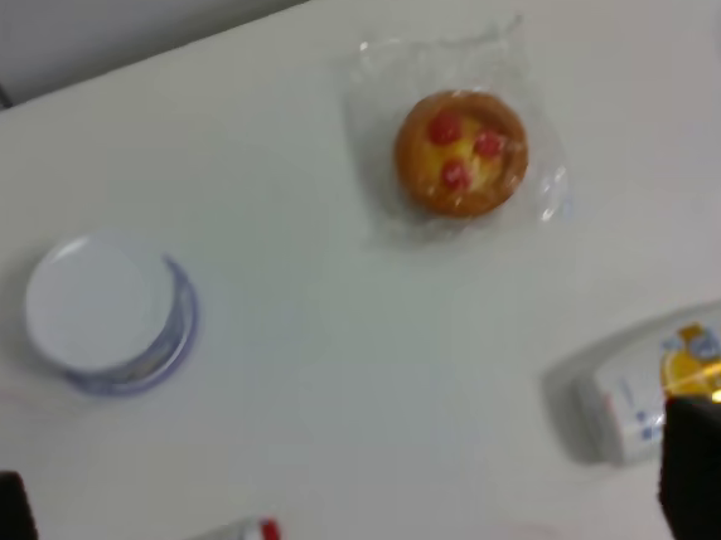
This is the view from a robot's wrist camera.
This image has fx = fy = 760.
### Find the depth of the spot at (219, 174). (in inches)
Maybe 16.3 in.

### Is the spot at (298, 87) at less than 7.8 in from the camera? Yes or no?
no

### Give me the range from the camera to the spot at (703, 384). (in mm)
Estimated at 375 mm.

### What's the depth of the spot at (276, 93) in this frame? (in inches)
It's roughly 16.9 in from the lens.

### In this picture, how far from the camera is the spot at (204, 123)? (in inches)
Approximately 16.6 in.

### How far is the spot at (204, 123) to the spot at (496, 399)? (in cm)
Just about 21.5 cm.

